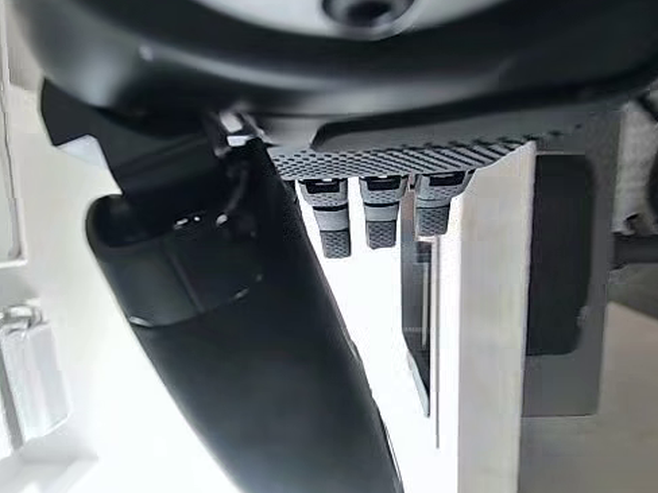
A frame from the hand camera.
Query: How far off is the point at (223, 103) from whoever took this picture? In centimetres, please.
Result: about 5.6 cm
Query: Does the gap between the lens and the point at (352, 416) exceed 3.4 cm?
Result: yes
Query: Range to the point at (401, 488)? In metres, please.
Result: about 0.087 m
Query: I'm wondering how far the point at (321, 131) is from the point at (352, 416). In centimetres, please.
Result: about 5.0 cm
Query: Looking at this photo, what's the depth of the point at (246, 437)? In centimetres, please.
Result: about 7.0 cm
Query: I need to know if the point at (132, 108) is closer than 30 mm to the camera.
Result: no
